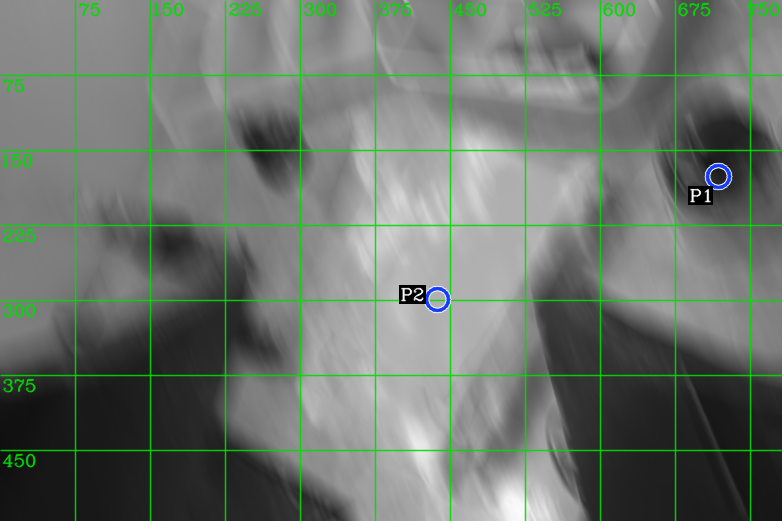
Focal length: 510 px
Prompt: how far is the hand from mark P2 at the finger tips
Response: The gap is 28.5 centimetres.

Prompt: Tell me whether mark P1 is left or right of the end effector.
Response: Easy: right.

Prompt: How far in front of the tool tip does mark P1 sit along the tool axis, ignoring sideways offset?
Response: Mark P1 is 11.5 centimetres ahead.

